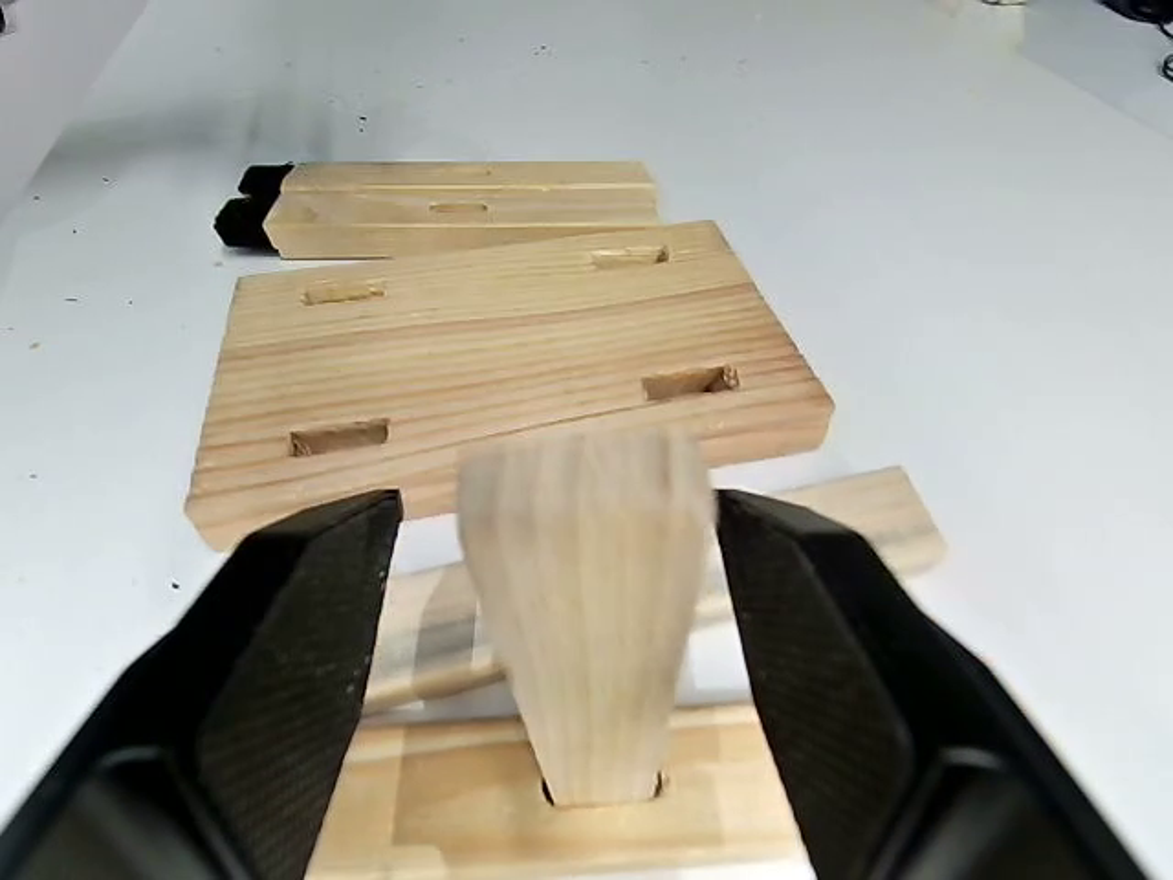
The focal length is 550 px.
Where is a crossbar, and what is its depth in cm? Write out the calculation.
Position in the image: (587, 587)
Edges: (482, 620), (693, 615)
Size in pixels = sqrt((693 - 482)**2 + (620 - 615)**2) = 211 px
Physical size ~ 3.4 cm
Depth = focal length * physical size / size in pixels = 550 * 3.4 / 211 = 8.9 cm
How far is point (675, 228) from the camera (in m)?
0.281
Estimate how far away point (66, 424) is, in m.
0.232
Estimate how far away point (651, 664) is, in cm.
9.9
